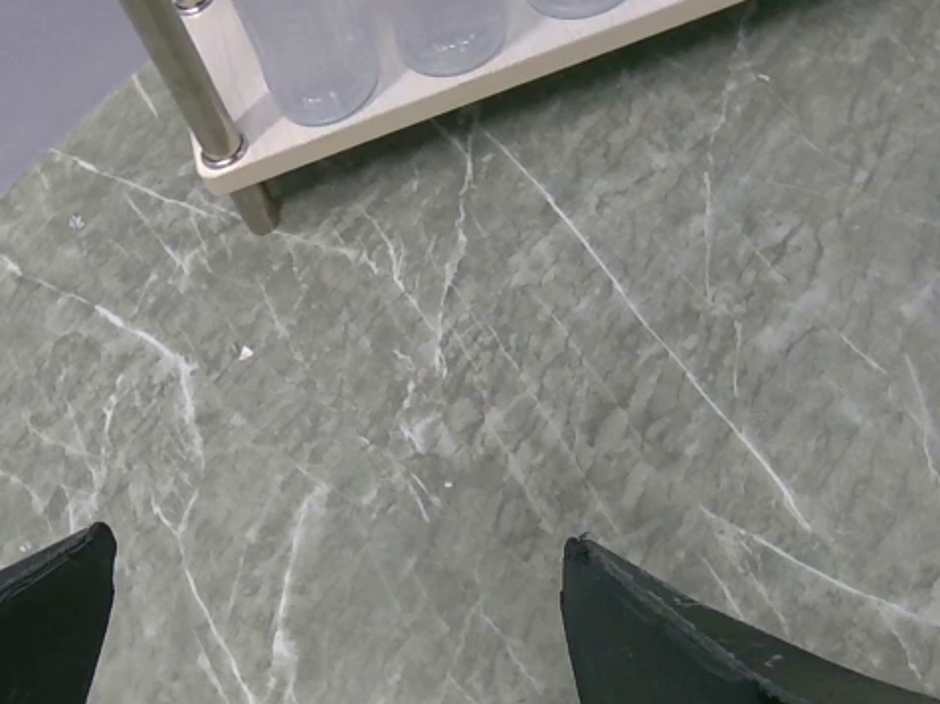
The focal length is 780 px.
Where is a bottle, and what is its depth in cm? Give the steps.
Pixel: (315, 48)
Opposite edges: (260, 60), (365, 18)
Span in the image = √((365 − 260)² + (60 − 18)²) = 113 px
Physical span ≈ 6.6 cm
Depth = focal length × physical span ÷ span in the image = 780 × 6.6 ÷ 113 = 45.6 cm
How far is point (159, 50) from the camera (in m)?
0.40
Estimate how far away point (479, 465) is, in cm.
41.6
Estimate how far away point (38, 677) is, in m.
0.12
